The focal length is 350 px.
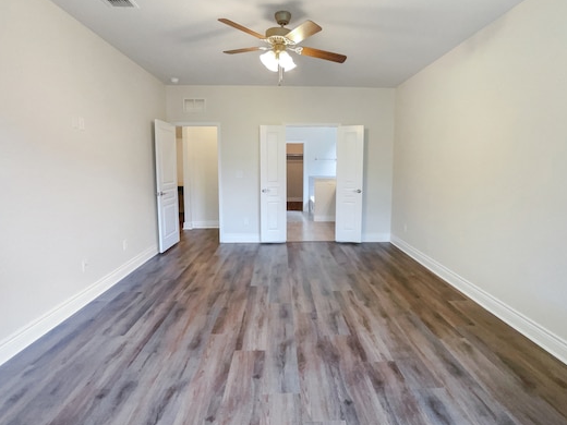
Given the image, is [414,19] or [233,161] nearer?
[414,19]

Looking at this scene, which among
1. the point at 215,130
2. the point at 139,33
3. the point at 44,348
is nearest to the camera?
the point at 44,348

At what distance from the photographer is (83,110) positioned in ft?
11.2

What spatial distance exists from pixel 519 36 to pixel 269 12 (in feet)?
6.84

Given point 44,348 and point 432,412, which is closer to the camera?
point 432,412

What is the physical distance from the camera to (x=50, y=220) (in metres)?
2.86

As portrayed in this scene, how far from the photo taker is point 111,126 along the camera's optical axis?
3.98m

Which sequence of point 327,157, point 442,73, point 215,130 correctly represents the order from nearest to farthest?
1. point 442,73
2. point 215,130
3. point 327,157

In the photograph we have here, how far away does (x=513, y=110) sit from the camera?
2.95 m

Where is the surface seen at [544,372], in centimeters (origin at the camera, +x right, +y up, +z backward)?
(169, -103, -219)

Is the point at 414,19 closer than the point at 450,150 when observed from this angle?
Yes

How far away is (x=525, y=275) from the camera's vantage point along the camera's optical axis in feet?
9.06

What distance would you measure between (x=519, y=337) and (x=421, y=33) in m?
2.96

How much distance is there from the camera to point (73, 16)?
3240mm

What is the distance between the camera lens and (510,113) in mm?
2972

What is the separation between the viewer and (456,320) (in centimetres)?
296

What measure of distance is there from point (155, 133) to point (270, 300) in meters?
3.12

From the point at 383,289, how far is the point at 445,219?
1.20 m

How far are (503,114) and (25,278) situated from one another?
408 centimetres

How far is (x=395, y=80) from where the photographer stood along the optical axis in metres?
5.45

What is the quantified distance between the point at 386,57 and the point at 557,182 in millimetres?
2623

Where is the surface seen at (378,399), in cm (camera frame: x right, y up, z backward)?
(54, -107, -192)

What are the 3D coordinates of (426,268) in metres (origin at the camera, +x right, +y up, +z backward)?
(1.89, -0.75, -4.55)
